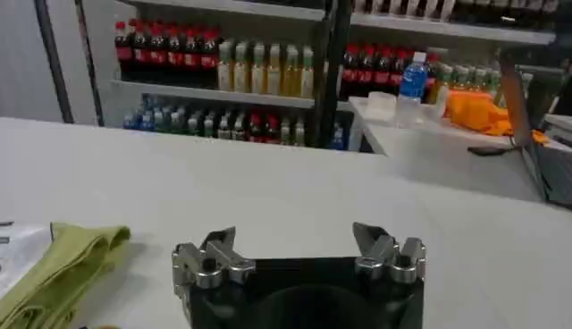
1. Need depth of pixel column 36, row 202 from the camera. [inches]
around 15.3 in
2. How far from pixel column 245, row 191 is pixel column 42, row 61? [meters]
around 2.065 m
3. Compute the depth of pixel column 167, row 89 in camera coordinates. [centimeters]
around 126.6 cm
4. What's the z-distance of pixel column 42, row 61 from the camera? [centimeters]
around 177.8 cm
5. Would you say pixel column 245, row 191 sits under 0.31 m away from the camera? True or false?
false
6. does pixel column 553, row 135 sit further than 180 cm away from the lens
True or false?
false
